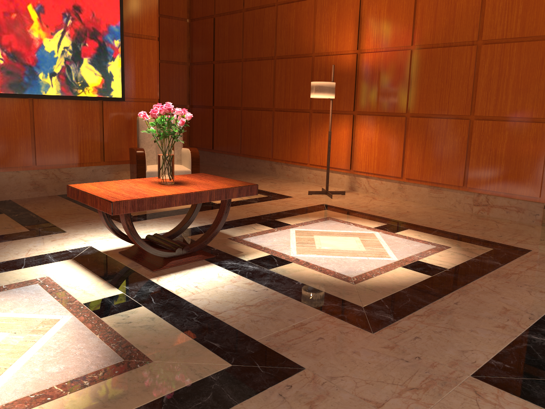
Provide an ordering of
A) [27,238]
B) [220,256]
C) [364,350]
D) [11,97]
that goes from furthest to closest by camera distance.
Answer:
1. [11,97]
2. [27,238]
3. [220,256]
4. [364,350]

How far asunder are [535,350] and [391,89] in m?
4.15

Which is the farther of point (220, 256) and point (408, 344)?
point (220, 256)

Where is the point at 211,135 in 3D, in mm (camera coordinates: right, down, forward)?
(-1134, -932, 8776)

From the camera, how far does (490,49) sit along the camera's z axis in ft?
16.4

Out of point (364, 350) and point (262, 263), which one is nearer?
point (364, 350)

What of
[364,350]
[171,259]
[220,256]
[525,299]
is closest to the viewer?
[364,350]

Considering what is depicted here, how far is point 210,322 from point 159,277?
2.48ft

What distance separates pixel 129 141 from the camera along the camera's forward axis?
20.1 feet

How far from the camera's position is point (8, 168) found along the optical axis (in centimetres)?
520

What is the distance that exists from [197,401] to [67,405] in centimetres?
48

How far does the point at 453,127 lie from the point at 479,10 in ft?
4.12

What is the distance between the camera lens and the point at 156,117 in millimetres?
3267

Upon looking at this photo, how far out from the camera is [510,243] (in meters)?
4.15

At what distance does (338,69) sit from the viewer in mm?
6490

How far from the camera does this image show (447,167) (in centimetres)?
548

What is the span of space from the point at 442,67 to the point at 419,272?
3014 millimetres

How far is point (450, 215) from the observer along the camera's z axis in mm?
5173

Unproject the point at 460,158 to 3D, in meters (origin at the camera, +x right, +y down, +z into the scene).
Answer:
(2.13, -0.30, 5.36)

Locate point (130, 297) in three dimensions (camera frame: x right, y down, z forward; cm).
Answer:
(-83, 65, 274)

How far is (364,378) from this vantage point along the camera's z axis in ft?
6.57

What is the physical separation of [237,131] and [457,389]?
6.67 m

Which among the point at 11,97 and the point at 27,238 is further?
the point at 11,97
